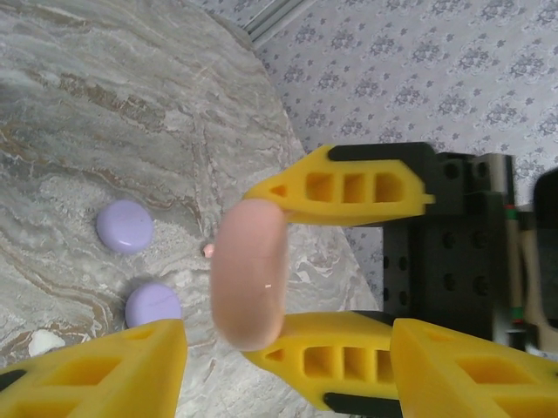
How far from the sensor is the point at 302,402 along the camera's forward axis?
1.365 ft

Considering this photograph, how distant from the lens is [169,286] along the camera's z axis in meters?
0.33

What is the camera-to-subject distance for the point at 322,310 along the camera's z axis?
542mm

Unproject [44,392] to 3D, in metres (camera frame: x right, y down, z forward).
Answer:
(-0.039, 0.030, 0.056)

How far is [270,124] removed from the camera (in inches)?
25.74

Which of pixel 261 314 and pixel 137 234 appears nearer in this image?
pixel 261 314

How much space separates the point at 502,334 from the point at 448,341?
0.164 feet

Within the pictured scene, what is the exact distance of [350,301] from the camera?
0.64m

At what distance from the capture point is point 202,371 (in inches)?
12.66

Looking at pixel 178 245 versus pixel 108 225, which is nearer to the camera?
pixel 108 225

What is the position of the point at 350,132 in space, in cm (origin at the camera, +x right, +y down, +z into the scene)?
(15.0, -17.1, 76.0)

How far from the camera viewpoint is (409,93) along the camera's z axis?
0.69 m

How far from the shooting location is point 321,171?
12.1cm

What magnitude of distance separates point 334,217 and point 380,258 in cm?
70.2

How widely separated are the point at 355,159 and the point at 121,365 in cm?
9.2

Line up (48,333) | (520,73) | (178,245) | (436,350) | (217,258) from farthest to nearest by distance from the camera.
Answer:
(520,73), (178,245), (48,333), (217,258), (436,350)

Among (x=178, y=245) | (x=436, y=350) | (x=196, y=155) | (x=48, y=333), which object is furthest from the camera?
(x=196, y=155)

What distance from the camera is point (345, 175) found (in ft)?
0.40

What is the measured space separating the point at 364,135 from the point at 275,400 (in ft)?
1.83

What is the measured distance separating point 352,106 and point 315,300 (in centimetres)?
43.6

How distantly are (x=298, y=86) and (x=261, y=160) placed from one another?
0.31 meters

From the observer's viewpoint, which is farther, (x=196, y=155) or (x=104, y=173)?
(x=196, y=155)

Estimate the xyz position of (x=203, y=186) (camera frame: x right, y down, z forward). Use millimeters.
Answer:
(-100, -28, 428)
